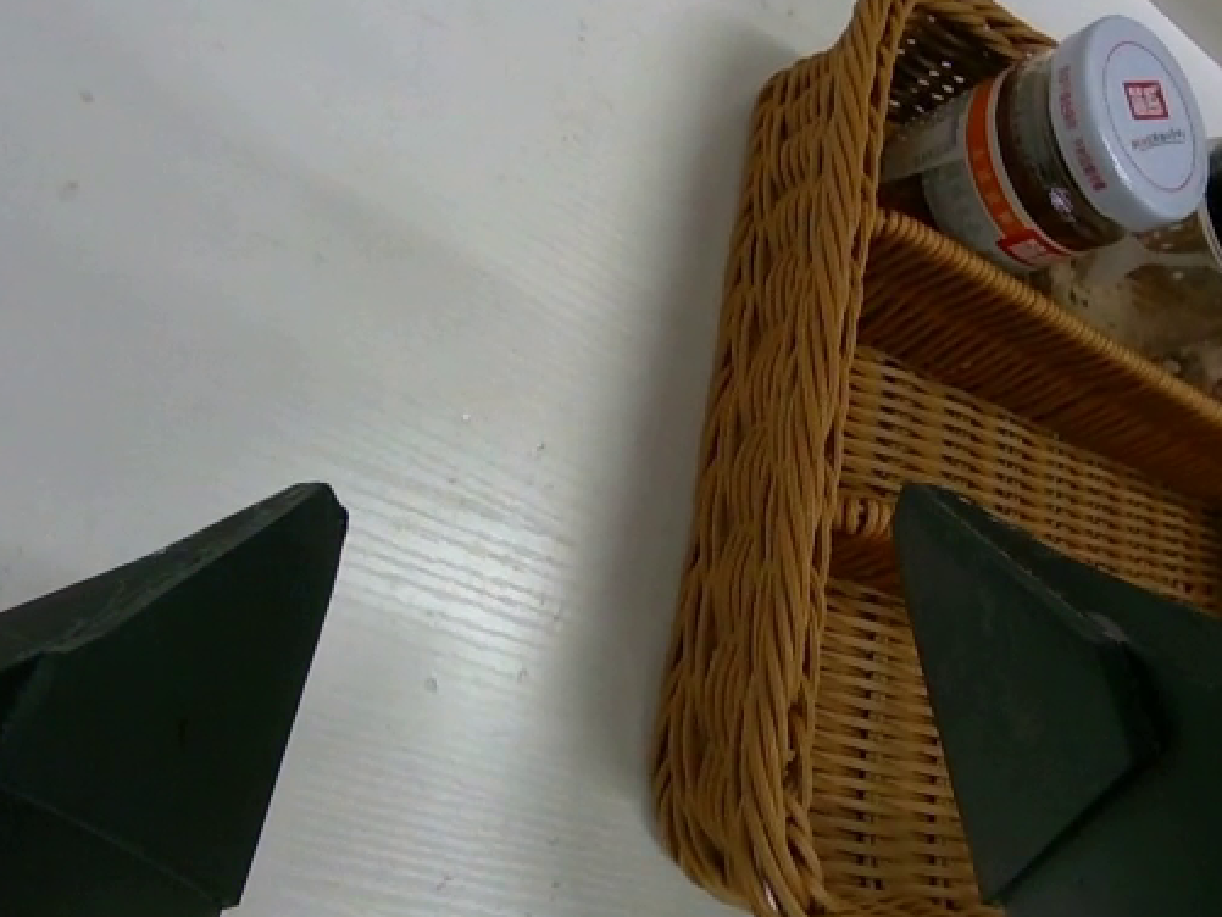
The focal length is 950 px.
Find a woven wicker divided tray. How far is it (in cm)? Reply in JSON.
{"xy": [886, 362], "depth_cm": 32.8}
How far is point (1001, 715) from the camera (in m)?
0.106
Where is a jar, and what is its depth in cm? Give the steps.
Position in the image: (1076, 149)
Edge pixels: (1000, 76), (1094, 250)
Span in pixels = sqrt((1094 - 1000)^2 + (250 - 76)^2) = 198 px
Actual span: about 5.8 cm
Distance from the camera = focal length * actual span / span in pixels = 950 * 5.8 / 198 = 27.8 cm
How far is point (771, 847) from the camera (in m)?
0.201
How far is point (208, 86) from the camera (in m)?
0.240
